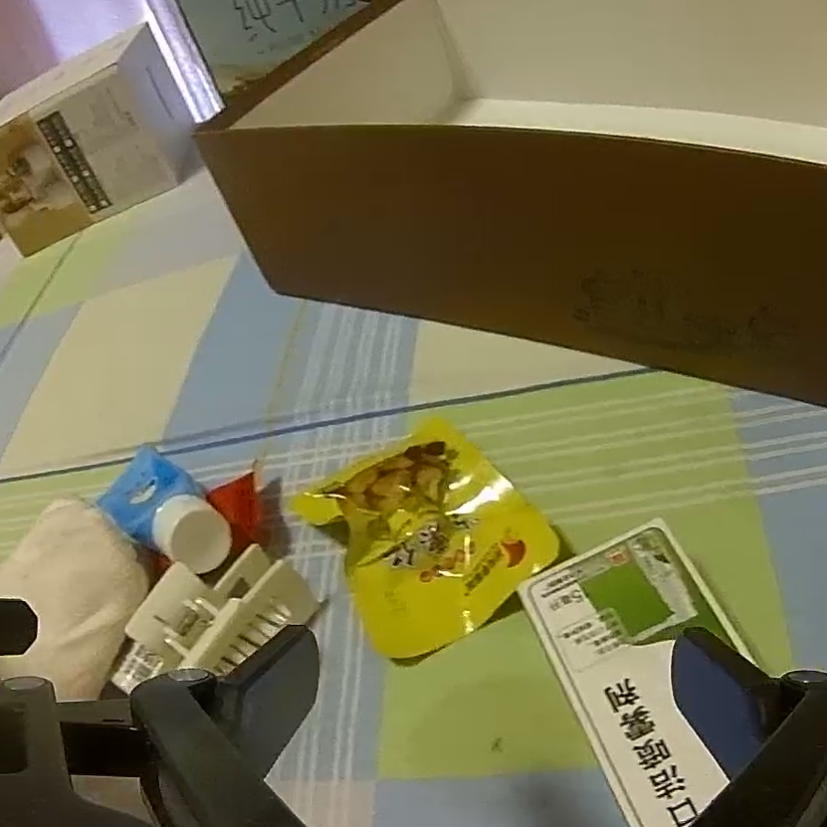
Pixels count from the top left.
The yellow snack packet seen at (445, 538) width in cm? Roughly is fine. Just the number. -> 7
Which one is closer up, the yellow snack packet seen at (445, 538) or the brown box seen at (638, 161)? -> brown box
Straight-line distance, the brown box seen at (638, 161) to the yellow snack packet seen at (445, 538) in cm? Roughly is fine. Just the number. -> 16
